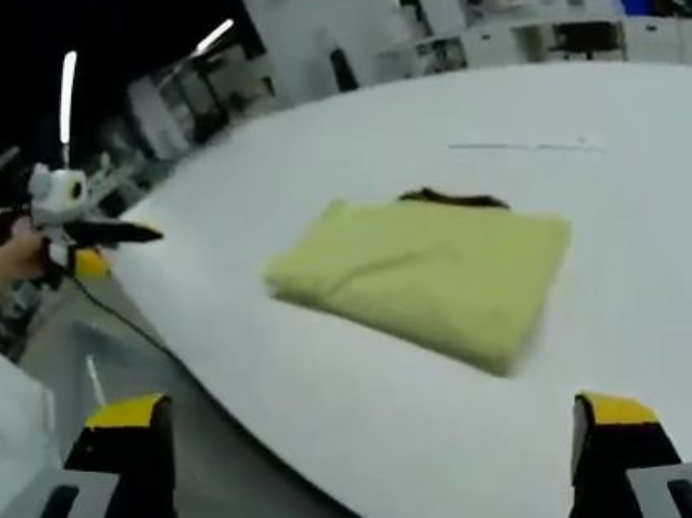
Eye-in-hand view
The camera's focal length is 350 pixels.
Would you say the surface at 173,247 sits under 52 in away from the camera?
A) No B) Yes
B)
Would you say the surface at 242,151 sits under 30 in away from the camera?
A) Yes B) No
B)
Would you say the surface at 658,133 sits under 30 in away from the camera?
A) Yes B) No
A)
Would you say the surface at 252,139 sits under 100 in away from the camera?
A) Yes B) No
A)
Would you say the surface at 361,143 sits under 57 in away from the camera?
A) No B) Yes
B)
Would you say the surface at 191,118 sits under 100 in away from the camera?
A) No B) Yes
A)
